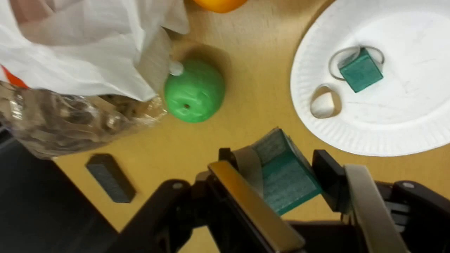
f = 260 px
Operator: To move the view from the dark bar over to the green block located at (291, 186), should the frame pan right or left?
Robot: right
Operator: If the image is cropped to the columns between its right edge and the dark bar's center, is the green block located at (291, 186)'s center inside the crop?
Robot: yes
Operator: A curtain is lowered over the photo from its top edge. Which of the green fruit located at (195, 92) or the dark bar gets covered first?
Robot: the green fruit
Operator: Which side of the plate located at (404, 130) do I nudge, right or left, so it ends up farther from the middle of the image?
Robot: left
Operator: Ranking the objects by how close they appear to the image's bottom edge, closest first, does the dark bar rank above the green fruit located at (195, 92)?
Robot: yes
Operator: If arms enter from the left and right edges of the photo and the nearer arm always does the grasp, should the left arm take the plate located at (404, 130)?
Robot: no
